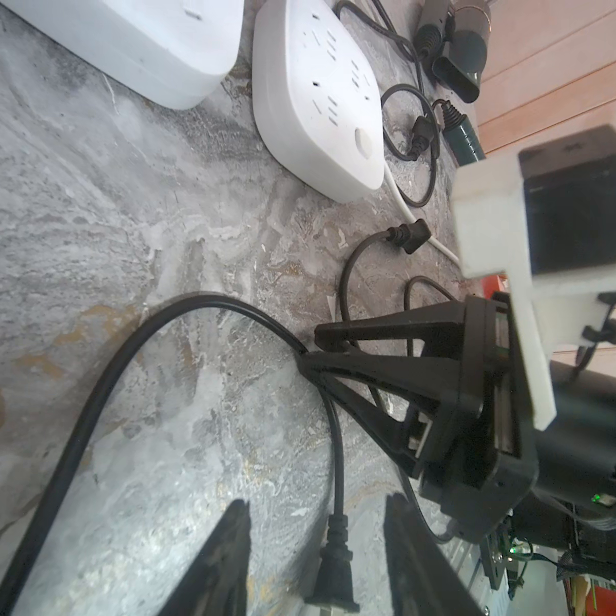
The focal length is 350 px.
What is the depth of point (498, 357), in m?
0.15
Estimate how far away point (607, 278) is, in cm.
9.5
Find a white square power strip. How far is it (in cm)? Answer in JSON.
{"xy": [314, 88], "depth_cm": 18.1}
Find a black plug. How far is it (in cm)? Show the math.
Pixel: (407, 236)
Endpoints: (391, 243), (430, 231)
Size in the image = sqrt((430 - 391)**2 + (243 - 231)**2) = 41 px
Physical size ~ 3.6 cm
Distance = focal length * physical size / size in the image = 350 * 3.6 / 41 = 30.7 cm
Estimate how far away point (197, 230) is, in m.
0.15
